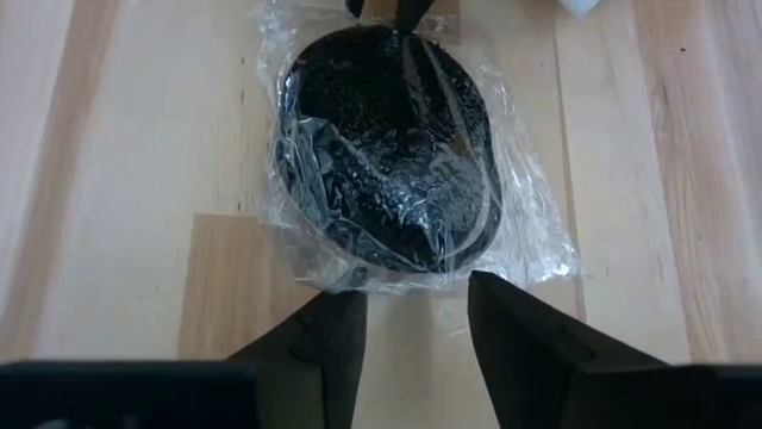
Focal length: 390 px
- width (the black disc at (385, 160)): 7 centimeters
